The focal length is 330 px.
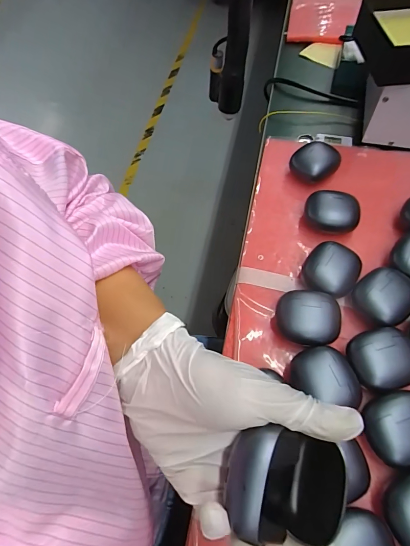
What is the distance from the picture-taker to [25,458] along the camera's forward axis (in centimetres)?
15.3

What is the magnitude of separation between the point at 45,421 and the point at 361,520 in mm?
218

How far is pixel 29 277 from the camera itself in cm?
14.4

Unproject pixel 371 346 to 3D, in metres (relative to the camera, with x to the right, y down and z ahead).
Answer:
(0.140, 0.062, 0.276)

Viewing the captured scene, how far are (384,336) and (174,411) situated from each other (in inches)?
7.92

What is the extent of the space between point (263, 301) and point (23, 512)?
0.245 m

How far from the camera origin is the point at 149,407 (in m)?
0.177

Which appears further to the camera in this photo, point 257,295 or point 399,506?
point 257,295

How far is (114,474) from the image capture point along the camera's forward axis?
0.174m

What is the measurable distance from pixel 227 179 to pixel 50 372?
129.7cm

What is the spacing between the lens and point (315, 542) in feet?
0.567

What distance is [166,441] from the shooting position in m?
0.180

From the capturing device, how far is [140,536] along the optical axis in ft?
0.629

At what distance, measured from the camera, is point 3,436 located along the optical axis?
0.492ft

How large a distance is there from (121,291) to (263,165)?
290 millimetres

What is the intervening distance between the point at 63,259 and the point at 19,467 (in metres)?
0.099

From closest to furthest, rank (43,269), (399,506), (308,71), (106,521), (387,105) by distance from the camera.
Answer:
(43,269), (106,521), (399,506), (387,105), (308,71)

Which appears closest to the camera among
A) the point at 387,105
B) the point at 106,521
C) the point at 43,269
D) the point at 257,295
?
the point at 43,269

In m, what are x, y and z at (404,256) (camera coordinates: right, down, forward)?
(0.192, -0.016, 0.317)

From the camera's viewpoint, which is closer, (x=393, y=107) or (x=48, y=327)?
(x=48, y=327)

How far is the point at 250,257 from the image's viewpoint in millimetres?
360

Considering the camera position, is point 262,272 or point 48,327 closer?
point 48,327

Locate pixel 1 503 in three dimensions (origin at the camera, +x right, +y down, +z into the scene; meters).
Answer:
(-0.095, 0.108, 0.154)
